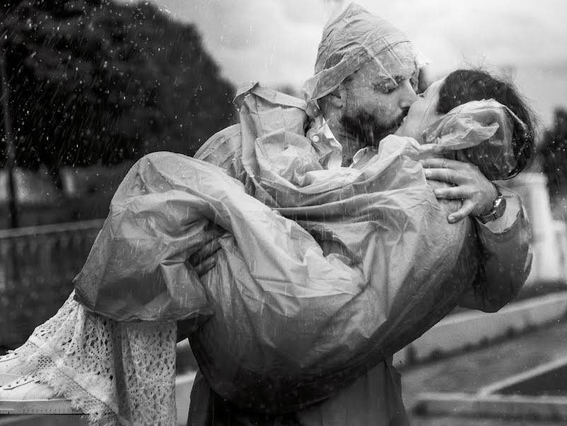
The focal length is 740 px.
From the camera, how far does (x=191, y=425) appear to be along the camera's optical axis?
2.27 meters

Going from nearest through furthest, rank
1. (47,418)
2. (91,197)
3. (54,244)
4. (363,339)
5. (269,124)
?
(363,339) < (269,124) < (47,418) < (54,244) < (91,197)

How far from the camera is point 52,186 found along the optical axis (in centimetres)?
687

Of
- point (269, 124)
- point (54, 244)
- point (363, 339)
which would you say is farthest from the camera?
point (54, 244)

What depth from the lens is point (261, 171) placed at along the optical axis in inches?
83.6

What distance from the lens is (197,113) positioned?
7397mm

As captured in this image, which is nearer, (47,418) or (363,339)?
(363,339)

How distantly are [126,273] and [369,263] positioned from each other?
62cm

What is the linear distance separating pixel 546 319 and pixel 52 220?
6.44 meters

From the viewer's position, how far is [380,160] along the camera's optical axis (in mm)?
1980

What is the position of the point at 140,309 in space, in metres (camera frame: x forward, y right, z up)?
(1.90, -0.37, -0.25)

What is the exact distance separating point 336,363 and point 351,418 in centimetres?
29

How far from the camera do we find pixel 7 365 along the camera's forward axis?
224 centimetres

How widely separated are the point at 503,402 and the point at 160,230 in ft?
17.1

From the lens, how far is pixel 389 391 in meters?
2.23

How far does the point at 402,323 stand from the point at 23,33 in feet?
16.3

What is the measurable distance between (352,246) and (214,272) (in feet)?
1.21

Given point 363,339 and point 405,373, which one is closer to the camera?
point 363,339

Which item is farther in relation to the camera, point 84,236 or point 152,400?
point 84,236

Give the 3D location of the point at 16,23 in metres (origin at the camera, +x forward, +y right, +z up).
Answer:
(5.94, -2.15, 1.52)

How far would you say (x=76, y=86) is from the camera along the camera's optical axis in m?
6.14

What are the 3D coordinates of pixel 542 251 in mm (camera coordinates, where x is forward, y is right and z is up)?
(9757, 3405, -508)

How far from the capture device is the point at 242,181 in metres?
2.21
